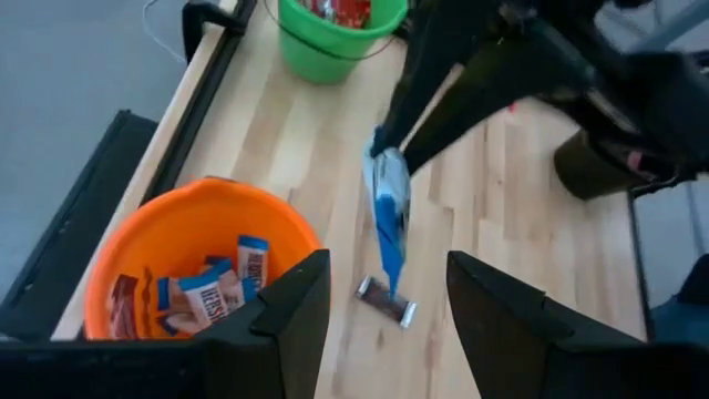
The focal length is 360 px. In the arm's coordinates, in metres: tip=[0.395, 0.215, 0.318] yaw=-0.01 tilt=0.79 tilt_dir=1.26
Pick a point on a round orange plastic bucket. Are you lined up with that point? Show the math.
Round orange plastic bucket: at (188, 226)
Going straight down, the gripper lands at: (284, 330)
Gap right in the picture ≈ -0.101 m
Gap up in the picture ≈ 0.080 m
Picture right, in the arm's axes = (cos(yaw), sin(yaw)) = (cos(-0.01), sin(-0.01)) = (1.000, -0.010)
Picture up, in the arm's axes = (-sin(yaw), cos(yaw)) = (0.010, 1.000)
Move = gap right × picture right + gap up × picture up = -0.101 × (1.000, -0.010) + 0.080 × (0.010, 1.000) = (-0.100, 0.081) m
Target = tip + move = (0.395, 0.215) + (-0.100, 0.081) = (0.295, 0.296) m
Length of the move = √((-0.100)² + 0.081²) = 0.129 m
Lined up (within 0.02 m)? 0.129 ≥ 0.02, so no
